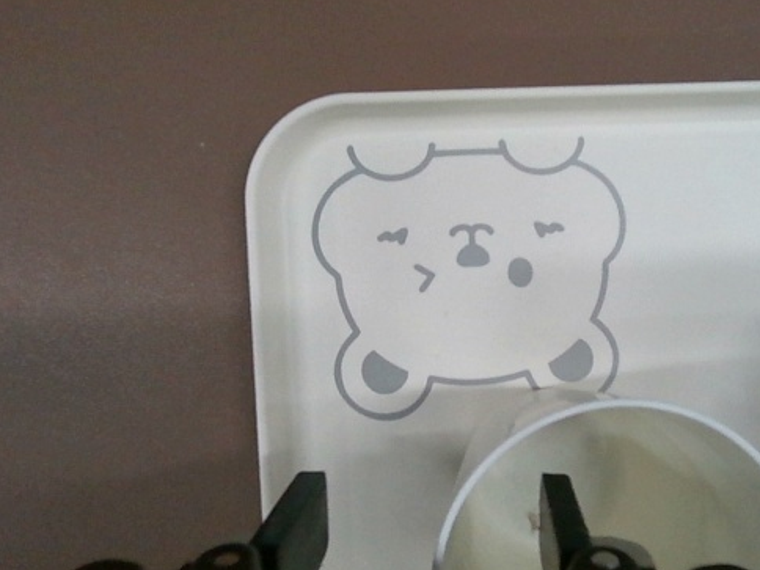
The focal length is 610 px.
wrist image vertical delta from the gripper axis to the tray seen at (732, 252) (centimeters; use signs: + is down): -7.3
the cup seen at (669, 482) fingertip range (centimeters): 7.2
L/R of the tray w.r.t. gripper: right
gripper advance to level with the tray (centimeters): 4.9
